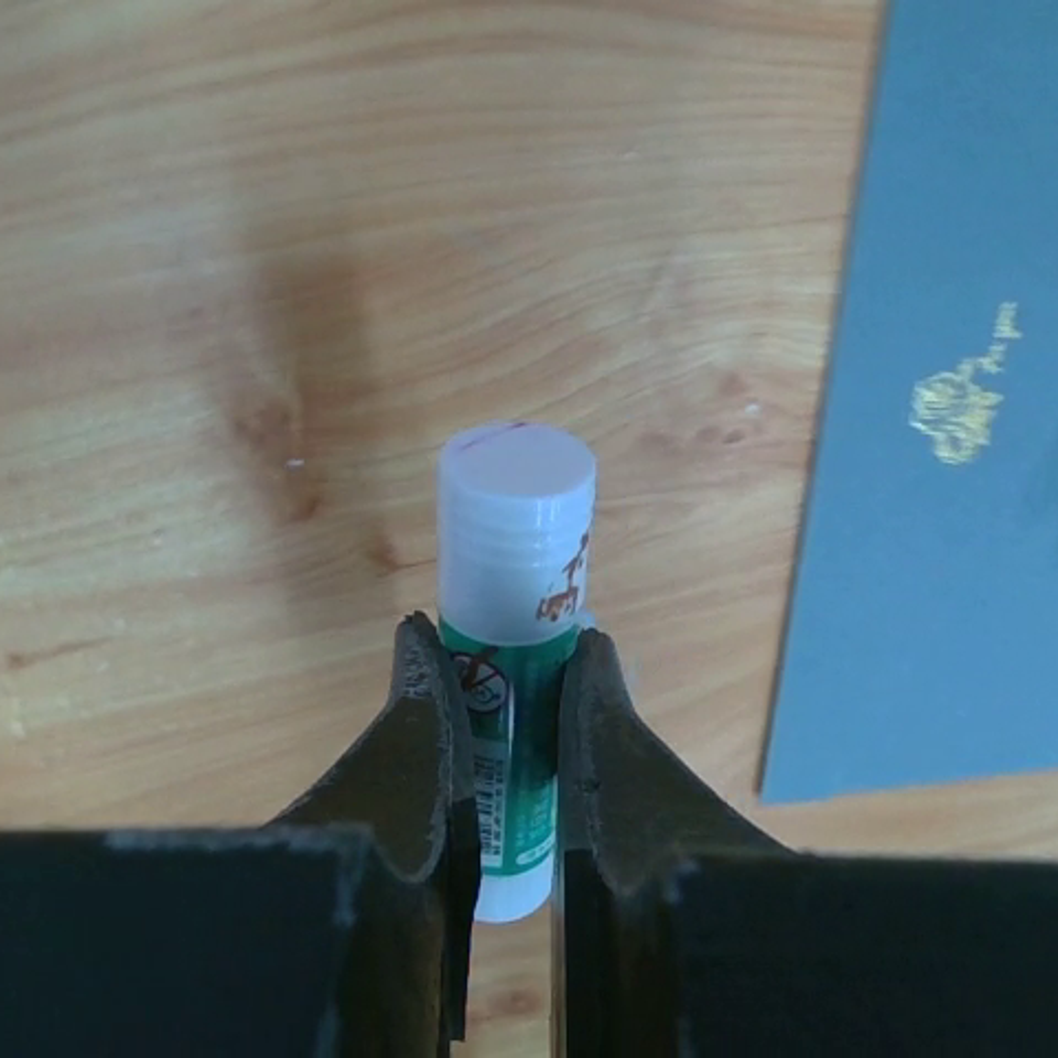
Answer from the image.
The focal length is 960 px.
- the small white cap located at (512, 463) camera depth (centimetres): 11
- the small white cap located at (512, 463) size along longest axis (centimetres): 3
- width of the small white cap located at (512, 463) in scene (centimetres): 2
